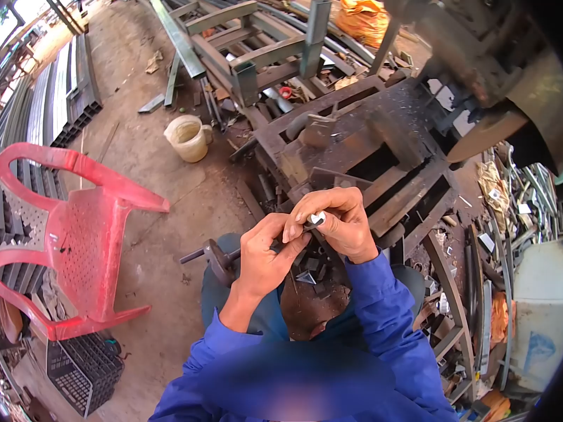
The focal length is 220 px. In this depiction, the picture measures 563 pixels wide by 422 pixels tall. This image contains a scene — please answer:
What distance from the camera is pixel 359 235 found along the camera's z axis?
236 mm

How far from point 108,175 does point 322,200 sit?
1.859ft

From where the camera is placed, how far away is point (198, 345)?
1.030 ft

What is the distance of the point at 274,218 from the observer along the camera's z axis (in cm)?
29.2

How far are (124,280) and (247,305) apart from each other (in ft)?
2.581

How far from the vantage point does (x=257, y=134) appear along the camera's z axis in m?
0.645

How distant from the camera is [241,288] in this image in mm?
296

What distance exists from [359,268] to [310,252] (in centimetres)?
46.9

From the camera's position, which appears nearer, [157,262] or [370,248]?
[370,248]

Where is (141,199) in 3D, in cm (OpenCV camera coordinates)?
(-44.1, -3.7, 58.4)

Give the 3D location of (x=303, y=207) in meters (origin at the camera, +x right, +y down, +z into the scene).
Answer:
(0.023, -0.004, 0.231)

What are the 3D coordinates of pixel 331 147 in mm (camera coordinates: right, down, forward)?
(109, -138, 448)

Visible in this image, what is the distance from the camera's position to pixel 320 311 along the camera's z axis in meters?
0.750

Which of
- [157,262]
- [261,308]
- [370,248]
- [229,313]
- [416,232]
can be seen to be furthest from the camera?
[157,262]

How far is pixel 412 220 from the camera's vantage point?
0.728 meters

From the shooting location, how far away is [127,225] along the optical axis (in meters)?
0.751

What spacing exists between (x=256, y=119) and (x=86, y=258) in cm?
70.9

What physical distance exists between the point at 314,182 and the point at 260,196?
402 millimetres

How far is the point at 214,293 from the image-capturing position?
0.407 metres

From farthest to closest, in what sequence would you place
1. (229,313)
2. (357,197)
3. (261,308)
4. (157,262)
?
(157,262) → (261,308) → (229,313) → (357,197)

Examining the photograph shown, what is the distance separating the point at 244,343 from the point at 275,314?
12.8cm

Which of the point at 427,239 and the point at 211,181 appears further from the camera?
the point at 211,181

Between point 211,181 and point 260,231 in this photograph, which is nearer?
point 260,231
